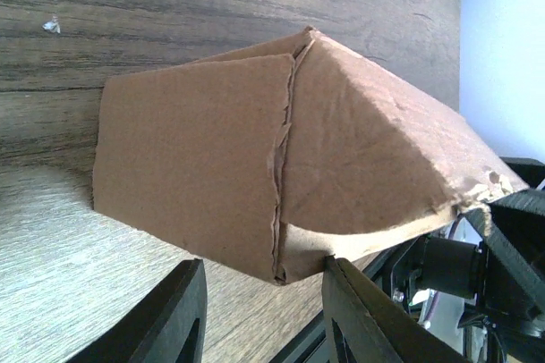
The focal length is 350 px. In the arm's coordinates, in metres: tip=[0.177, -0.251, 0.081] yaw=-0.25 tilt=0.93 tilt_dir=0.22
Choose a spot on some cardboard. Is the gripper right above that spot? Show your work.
Cardboard: at (269, 157)
Where the gripper would land: (122, 229)
Error right in the image ≈ -0.008 m (measured parallel to the ground, though from here the point appears right of the landing spot)
Error up in the image ≈ 0.034 m
Image right, in the arm's axes = (cos(yaw), sin(yaw)) = (cos(-0.25), sin(-0.25)) = (0.969, -0.247)
Image up, in the arm's axes = (-sin(yaw), cos(yaw)) = (0.247, 0.969)
Move = error right · image right + error up · image up = -0.008 · (0.969, -0.247) + 0.034 · (0.247, 0.969) = (0.001, 0.035) m
New position = tip + move = (0.177, -0.251) + (0.001, 0.035) = (0.178, -0.216) m
Length of the move = √(0.001² + 0.035²) = 0.035 m
Lined up (within 0.02 m)? 0.035 ≥ 0.02, so no
